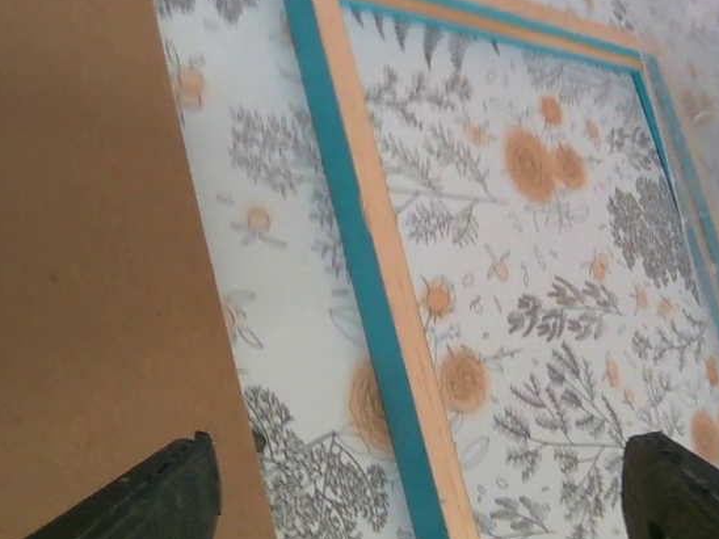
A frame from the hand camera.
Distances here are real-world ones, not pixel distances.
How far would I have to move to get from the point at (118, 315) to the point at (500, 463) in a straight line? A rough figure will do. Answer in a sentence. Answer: From the point at (118, 315) to the point at (500, 463) it is 17 centimeters.
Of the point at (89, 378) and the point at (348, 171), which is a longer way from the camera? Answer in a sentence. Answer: Checking the point at (89, 378) against the point at (348, 171), the farther from the camera turns out to be the point at (348, 171).
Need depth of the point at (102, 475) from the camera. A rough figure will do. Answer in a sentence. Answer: The point at (102, 475) has a depth from the camera of 17 centimeters.
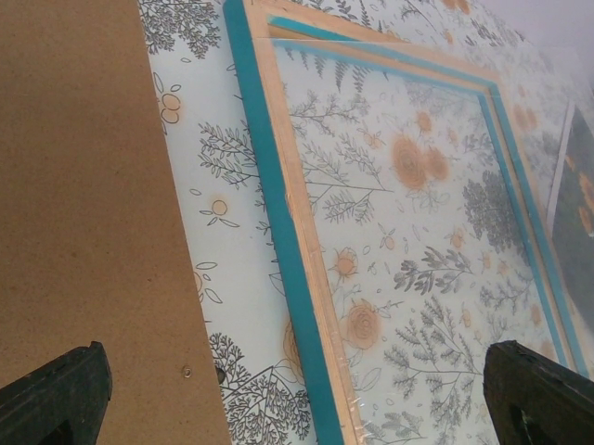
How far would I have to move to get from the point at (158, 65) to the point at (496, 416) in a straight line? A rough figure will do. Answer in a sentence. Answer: From the point at (158, 65) to the point at (496, 416) it is 20 centimeters.
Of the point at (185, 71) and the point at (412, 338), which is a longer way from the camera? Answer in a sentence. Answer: Checking the point at (185, 71) against the point at (412, 338), the farther from the camera turns out to be the point at (412, 338).
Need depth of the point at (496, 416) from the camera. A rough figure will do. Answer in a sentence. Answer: The point at (496, 416) has a depth from the camera of 9 centimeters.
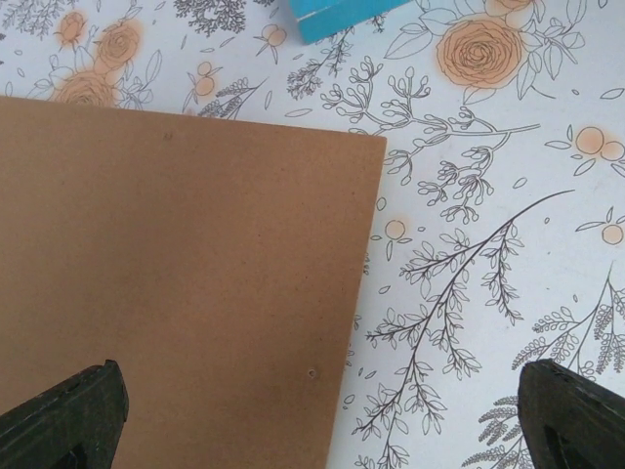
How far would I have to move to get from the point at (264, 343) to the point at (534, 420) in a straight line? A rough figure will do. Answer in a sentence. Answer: From the point at (264, 343) to the point at (534, 420) it is 13 centimeters.
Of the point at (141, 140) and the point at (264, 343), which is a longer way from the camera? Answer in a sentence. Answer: Checking the point at (141, 140) against the point at (264, 343), the farther from the camera turns out to be the point at (141, 140).
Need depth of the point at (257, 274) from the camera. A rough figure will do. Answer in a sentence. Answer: The point at (257, 274) has a depth from the camera of 20 centimeters.
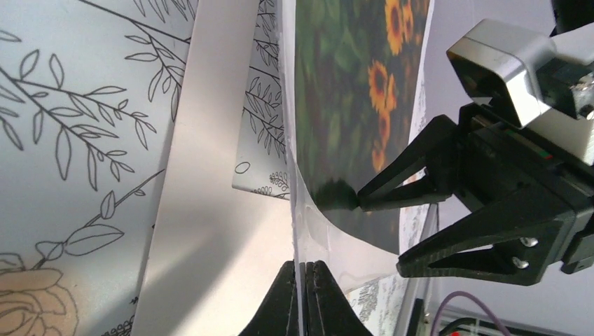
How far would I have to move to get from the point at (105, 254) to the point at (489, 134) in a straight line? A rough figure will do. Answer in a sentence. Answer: From the point at (105, 254) to the point at (489, 134) it is 19 centimeters.
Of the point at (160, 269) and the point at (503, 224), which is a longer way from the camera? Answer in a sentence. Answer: Checking the point at (160, 269) against the point at (503, 224), the farther from the camera turns out to be the point at (503, 224).
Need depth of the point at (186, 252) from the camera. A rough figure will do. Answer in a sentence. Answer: The point at (186, 252) has a depth from the camera of 9 centimeters.
